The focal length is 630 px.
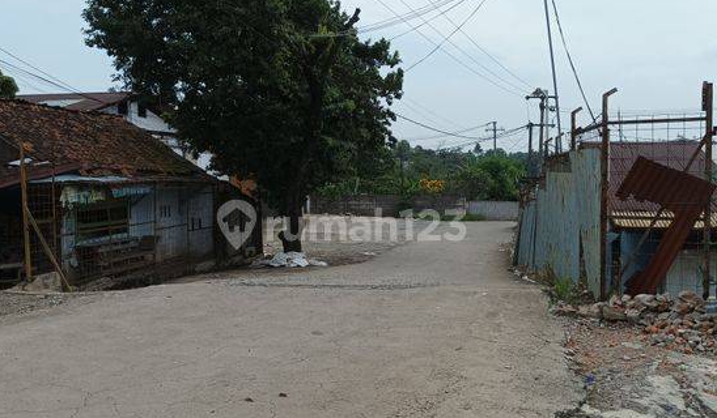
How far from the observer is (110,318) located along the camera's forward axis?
741 cm

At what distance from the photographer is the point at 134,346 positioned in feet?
19.9

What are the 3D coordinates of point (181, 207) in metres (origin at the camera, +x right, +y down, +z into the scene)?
(-5.16, -0.06, 18.12)

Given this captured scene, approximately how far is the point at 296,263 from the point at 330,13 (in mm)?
7413

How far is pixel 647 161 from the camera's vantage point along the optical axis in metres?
7.53

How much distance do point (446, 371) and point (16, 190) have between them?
10679 millimetres

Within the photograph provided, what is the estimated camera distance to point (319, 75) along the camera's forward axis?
17953 millimetres

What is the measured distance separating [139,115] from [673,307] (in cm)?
3104

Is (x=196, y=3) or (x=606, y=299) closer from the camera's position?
(x=606, y=299)

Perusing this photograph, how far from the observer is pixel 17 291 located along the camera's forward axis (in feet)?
31.7

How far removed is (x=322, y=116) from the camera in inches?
722

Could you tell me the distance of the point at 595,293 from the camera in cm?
782

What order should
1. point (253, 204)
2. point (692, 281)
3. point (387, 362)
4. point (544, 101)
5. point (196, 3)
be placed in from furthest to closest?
point (544, 101)
point (253, 204)
point (196, 3)
point (692, 281)
point (387, 362)

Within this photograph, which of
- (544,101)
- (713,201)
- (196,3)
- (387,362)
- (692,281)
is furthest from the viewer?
(544,101)

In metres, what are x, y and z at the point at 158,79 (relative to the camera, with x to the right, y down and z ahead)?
(-6.22, -4.05, 19.48)

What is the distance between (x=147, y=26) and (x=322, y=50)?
5640 mm

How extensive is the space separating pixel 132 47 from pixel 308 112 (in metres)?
5.79

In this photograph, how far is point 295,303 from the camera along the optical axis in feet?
27.2

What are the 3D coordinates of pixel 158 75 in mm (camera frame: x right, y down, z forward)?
(-6191, -4154, 19401)

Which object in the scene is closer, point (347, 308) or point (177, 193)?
point (347, 308)

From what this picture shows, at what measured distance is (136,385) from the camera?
482 cm

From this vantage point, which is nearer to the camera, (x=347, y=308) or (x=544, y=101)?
(x=347, y=308)

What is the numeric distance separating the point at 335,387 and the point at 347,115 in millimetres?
14881
